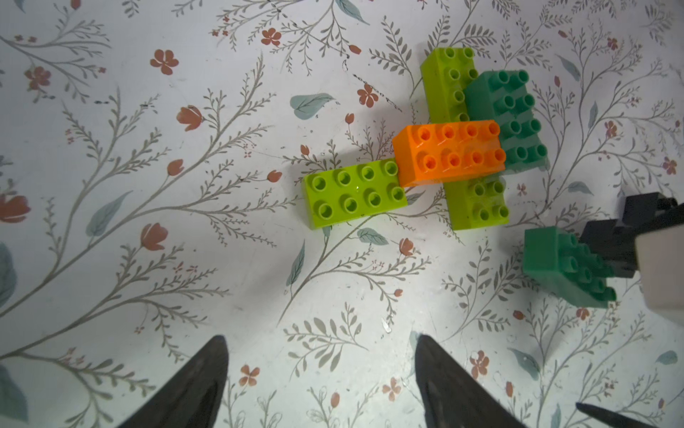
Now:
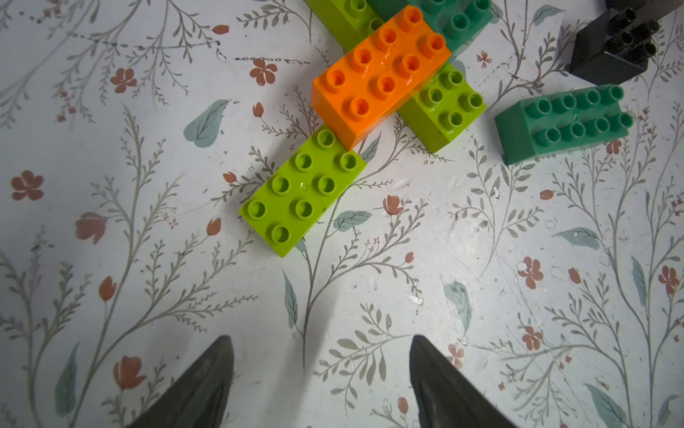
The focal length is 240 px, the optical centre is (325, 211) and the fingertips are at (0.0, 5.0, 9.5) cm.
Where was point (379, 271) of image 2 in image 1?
[372, 288]
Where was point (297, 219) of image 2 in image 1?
[342, 208]
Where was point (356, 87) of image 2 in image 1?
[432, 148]
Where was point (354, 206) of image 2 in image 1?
[379, 229]
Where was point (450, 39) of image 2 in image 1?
[508, 159]
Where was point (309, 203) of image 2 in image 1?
[356, 203]
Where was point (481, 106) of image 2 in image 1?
[505, 218]
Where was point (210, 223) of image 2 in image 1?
[273, 172]
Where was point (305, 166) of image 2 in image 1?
[367, 177]
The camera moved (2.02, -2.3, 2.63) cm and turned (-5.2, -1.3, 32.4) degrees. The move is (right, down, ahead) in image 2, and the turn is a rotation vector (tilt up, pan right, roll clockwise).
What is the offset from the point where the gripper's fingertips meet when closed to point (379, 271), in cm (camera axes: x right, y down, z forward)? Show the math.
Match in image 1: (372, 288)
Lens distortion: small
Corrected for the turn = (372, 288) rotated by (5.2, 1.3, -32.4) degrees = (404, 228)
Shift in y = 228 - 271 = -43 px
Pixels from centre = 228 - 211 = 17 px
Depth = (focal length * move down - pixels from centre * move ahead) / shift = (240 * (-2.3) - 17 * 2.63) / (-43) = (-552 - 44.71) / (-43) = -596.71 / (-43) = 13.9 cm
Right of the camera ≈ 3.2 cm
Down from the camera ≈ 3.3 cm
From the fingertips = (right, down, depth) - fingertips = (3.2, 3.3, 13.9) - (0.0, 5.0, 9.5) = (3.2, -1.7, 4.4) cm
Between the fingers? no
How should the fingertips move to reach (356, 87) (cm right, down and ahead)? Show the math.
Match in image 1: (432, 148)
Lens distortion: small, but non-square pixels can throw off triangulation
Depth ≈ 11.9 cm
Right of the camera ≈ 1.5 cm
Down from the camera ≈ -5.8 cm
From the fingertips = (right, down, depth) - fingertips = (1.5, -5.8, 11.9) - (0.0, 5.0, 9.5) = (1.5, -10.8, 2.4) cm
Between the fingers? no
